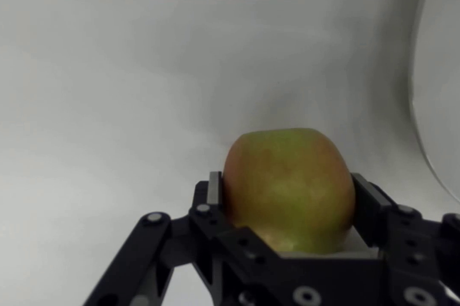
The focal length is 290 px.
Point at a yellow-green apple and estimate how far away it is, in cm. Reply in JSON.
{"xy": [292, 185], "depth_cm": 13.1}
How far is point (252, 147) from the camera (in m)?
0.14
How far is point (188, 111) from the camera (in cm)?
17.1
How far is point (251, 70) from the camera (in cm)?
16.2
